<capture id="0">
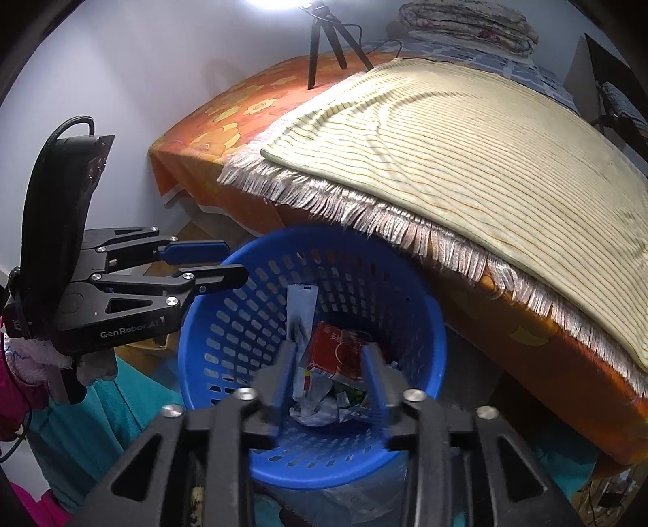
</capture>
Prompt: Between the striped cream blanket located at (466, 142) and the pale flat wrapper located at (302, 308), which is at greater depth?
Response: The pale flat wrapper

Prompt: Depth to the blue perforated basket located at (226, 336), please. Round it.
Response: Around 29 centimetres

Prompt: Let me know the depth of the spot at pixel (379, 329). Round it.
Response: Around 39 centimetres

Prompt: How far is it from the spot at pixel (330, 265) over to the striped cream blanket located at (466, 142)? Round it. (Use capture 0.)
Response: Around 21 centimetres

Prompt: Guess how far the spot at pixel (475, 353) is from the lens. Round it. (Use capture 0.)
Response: Around 38 centimetres

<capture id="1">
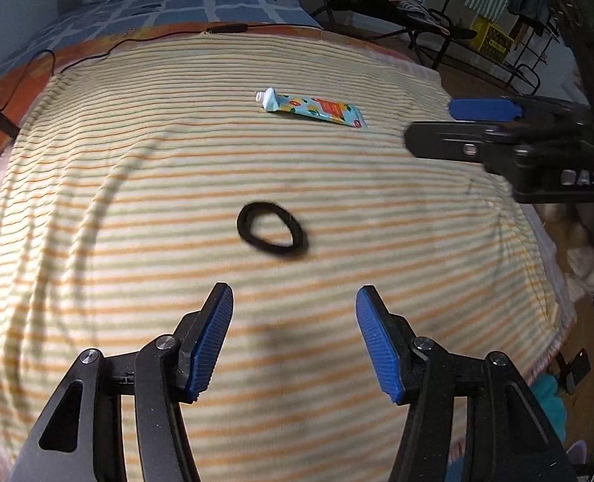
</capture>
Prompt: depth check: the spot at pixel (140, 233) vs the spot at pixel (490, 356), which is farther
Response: The spot at pixel (140, 233)

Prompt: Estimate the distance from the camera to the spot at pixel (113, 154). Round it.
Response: Around 17 centimetres

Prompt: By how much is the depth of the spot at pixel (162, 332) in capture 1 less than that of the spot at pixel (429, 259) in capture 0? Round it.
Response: 3 centimetres

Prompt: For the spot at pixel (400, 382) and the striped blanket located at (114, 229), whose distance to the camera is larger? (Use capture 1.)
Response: The striped blanket located at (114, 229)

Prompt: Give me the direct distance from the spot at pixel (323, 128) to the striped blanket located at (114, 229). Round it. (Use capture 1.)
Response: Around 19 centimetres

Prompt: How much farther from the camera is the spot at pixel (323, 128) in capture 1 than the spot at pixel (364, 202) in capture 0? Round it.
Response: 4 centimetres

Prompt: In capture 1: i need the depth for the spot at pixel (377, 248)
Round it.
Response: Around 18 centimetres

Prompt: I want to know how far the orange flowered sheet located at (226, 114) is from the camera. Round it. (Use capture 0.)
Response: Around 41 centimetres

